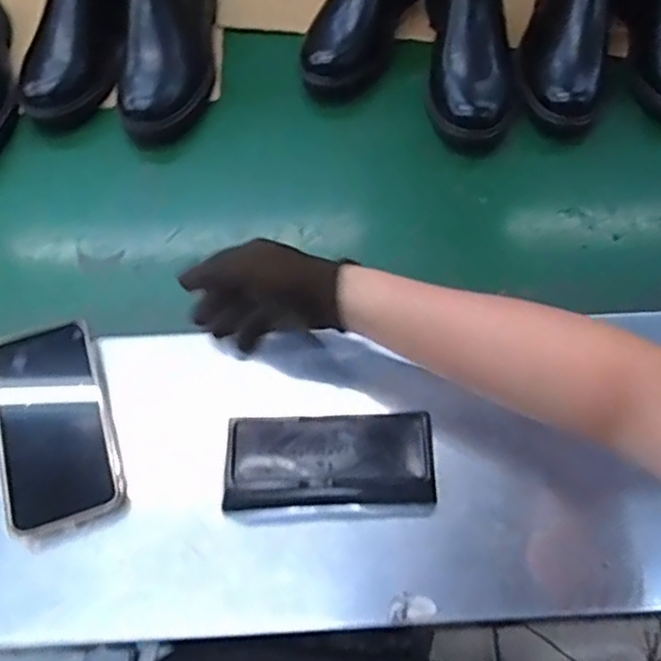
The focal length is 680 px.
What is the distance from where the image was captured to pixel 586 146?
0.77 meters

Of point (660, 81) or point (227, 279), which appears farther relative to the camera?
point (660, 81)

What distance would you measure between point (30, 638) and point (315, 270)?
0.34m

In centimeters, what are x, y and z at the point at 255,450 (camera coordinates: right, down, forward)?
(-5.2, 8.4, 49.6)

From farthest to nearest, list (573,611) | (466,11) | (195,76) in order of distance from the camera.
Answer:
(195,76) > (466,11) > (573,611)

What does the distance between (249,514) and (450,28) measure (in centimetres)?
49.6

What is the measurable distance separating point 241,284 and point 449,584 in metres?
0.26

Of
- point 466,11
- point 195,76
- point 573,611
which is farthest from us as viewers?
point 195,76

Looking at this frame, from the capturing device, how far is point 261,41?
2.476ft

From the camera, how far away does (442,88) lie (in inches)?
26.50

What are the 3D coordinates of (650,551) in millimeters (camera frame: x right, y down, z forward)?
(243, 165, 519)

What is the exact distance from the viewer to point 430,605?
1.602 feet

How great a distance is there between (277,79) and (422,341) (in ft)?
1.32

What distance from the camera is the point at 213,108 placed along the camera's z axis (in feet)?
2.39

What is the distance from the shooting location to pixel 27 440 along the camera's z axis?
529 millimetres

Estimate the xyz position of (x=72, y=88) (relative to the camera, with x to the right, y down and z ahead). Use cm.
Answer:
(-26.8, -25.5, 70.4)

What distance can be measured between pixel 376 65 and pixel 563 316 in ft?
1.33

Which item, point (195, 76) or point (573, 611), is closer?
point (573, 611)

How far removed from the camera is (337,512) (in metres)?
0.51

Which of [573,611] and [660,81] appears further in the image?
[660,81]

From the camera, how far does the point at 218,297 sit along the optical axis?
1.742ft

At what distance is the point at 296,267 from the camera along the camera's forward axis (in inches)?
19.49

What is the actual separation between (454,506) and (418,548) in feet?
0.13
